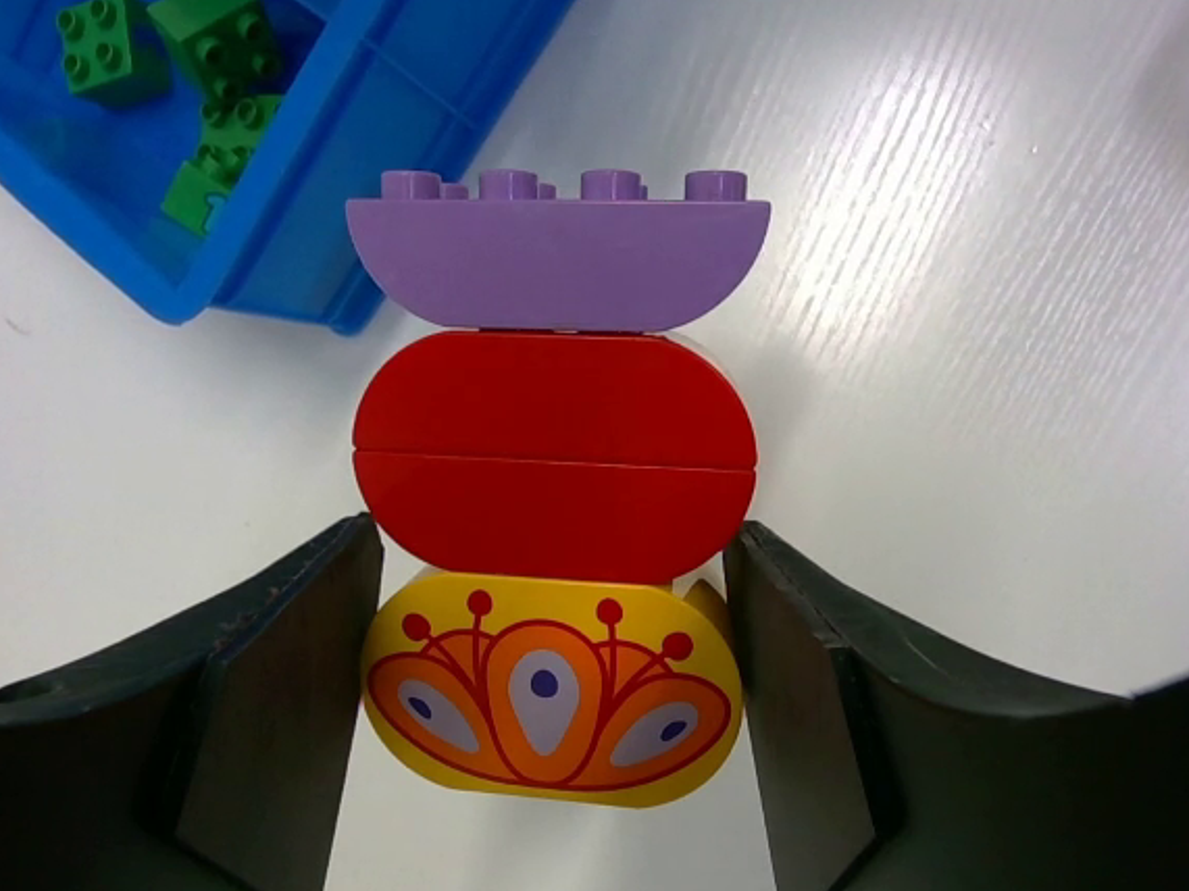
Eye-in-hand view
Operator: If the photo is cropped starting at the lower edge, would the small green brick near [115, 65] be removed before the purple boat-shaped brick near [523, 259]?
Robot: no
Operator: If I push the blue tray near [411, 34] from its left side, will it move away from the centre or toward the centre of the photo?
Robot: toward the centre
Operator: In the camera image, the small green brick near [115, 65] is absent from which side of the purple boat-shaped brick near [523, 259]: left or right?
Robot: right
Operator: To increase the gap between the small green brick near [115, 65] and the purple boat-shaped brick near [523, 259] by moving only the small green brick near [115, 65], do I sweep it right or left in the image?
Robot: left
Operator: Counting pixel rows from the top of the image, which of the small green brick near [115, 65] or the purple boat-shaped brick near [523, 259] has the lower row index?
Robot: the small green brick
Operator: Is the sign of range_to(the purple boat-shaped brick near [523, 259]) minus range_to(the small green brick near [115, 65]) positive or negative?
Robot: negative
